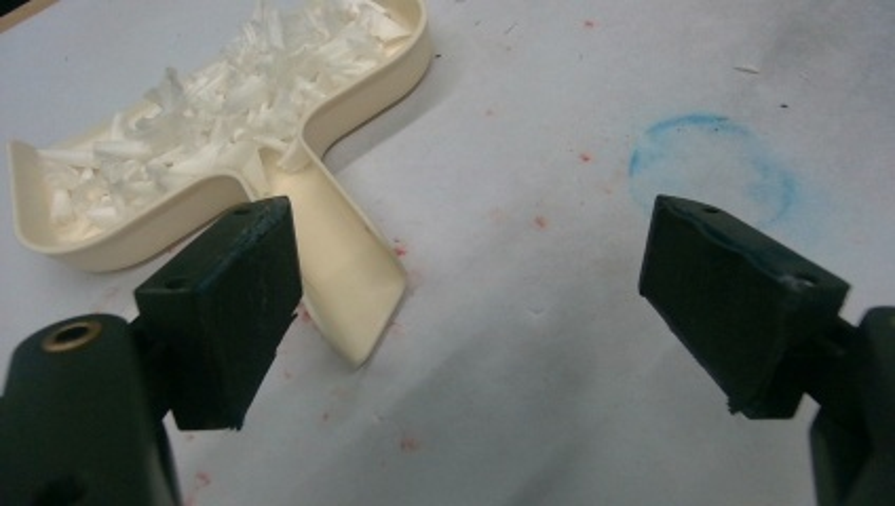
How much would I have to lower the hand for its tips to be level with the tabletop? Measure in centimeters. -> 3.3
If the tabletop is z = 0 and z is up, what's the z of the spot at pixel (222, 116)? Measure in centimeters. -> 2.1
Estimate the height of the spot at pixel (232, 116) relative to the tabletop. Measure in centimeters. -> 2.0
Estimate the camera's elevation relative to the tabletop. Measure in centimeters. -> 12.2
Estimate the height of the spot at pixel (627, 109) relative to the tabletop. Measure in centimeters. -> 0.0
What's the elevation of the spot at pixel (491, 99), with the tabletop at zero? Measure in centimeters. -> 0.0
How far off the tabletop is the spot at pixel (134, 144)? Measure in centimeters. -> 2.1
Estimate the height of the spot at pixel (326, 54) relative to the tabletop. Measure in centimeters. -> 2.0
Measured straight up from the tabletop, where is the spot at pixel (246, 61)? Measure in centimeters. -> 2.6
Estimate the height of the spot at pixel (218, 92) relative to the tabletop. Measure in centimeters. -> 2.3
